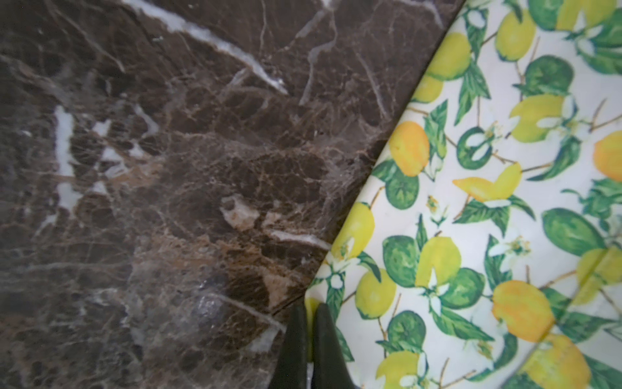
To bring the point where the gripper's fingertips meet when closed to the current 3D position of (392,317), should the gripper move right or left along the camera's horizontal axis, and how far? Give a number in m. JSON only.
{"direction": "right", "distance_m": 0.039}

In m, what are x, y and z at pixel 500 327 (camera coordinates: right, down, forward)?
(0.091, 0.060, 0.103)

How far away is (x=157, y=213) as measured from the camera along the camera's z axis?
3.66 inches

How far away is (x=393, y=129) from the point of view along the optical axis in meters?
0.11

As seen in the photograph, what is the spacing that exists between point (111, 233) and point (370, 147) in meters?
0.12

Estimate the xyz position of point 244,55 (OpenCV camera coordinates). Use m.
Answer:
(-0.028, -0.057, 0.096)

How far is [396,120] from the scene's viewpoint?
4.16 inches

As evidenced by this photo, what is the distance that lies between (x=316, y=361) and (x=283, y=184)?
63 mm

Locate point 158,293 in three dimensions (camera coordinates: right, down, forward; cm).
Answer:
(-6.5, 4.0, 9.4)

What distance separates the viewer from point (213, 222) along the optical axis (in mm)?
96

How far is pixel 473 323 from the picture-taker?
105 mm

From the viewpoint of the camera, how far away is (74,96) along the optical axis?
8.8 centimetres

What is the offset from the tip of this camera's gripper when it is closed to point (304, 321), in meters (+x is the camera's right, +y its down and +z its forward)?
(-0.002, -0.005, -0.013)

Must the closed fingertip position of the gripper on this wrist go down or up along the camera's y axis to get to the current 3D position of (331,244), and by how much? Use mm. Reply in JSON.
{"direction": "up", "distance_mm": 28}

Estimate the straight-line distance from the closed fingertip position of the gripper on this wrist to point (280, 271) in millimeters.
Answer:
22

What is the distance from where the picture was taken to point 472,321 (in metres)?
0.10

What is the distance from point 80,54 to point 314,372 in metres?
0.14

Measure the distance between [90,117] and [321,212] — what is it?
0.10 metres

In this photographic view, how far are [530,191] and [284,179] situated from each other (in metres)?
0.12

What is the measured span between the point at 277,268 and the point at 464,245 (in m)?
0.09

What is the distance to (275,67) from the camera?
0.10m

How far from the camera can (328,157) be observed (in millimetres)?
102
